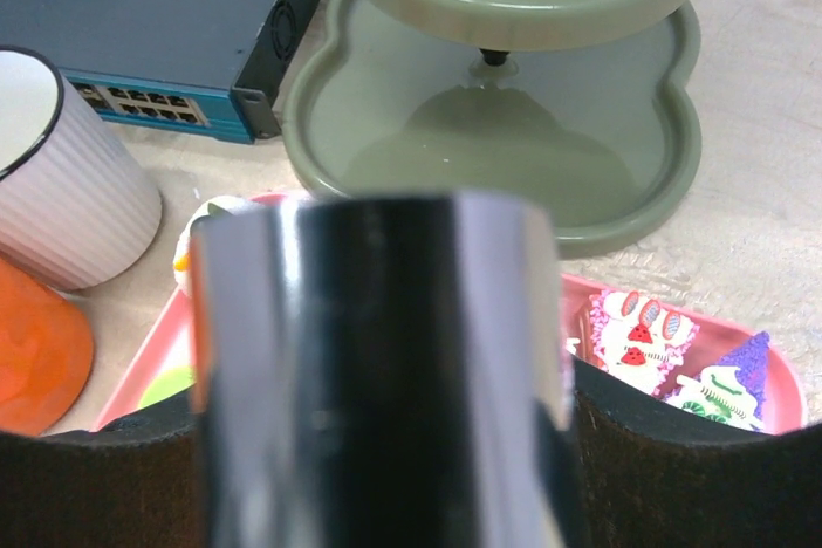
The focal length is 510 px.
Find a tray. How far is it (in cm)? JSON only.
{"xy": [563, 127], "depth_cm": 31.1}
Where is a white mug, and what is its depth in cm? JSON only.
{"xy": [26, 173], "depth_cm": 21.0}
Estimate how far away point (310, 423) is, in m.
0.07
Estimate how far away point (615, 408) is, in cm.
8.2
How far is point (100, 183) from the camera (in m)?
0.24
